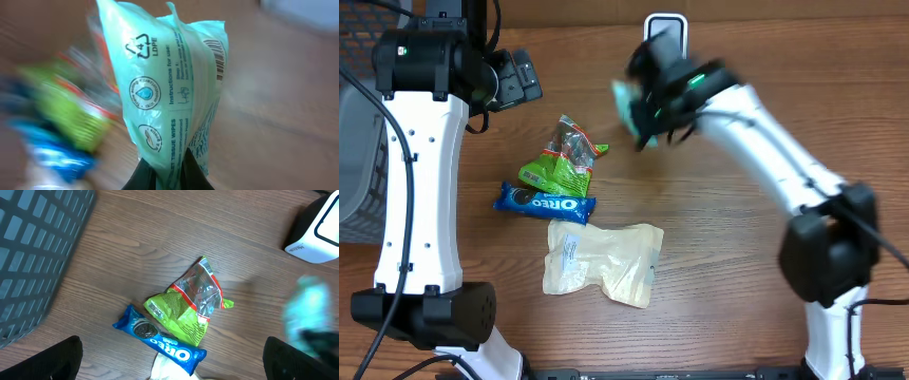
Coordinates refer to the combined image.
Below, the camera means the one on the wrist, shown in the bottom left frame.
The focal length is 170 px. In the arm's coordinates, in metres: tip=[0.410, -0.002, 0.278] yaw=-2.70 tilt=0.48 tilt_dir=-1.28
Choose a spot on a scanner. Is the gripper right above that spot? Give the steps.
Scanner: at (320, 237)
Where the gripper would land: (159, 304)
Offset right in the image ≈ 0.310 m
Offset up in the image ≈ 0.137 m
Image right, in the arm's axes = (cos(yaw), sin(yaw)) = (cos(-2.70), sin(-2.70)) = (-0.904, -0.427)
Image up, in the arm's axes = (-sin(yaw), cos(yaw)) = (0.427, -0.904)
Move = offset right × image right + offset up × image up = 0.310 × (-0.904, -0.427) + 0.137 × (0.427, -0.904) = (-0.222, -0.256) m
Goal = tip + move = (0.410, -0.002) + (-0.222, -0.256) = (0.188, -0.258) m
Length of the move = √((-0.222)² + (-0.256)²) = 0.339 m
Lined up (within 0.02 m)? 0.339 ≥ 0.02, so no
